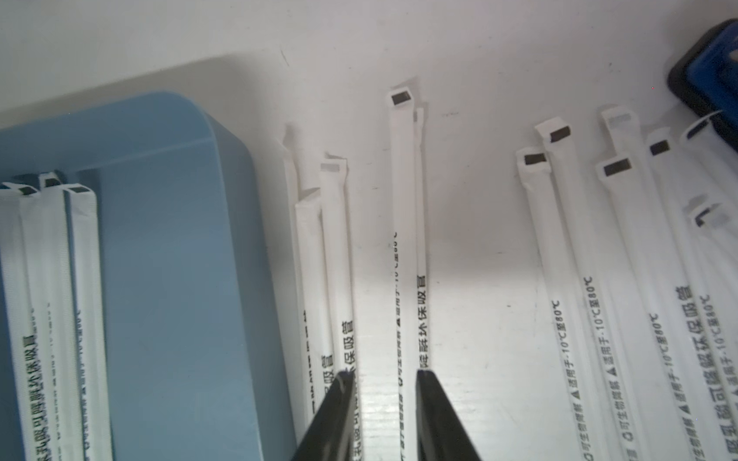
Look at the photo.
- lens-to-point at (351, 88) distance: 15 cm
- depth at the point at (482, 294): 15 cm
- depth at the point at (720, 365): 13 cm
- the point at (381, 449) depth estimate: 16 cm
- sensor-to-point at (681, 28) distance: 13 cm
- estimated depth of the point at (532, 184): 14 cm
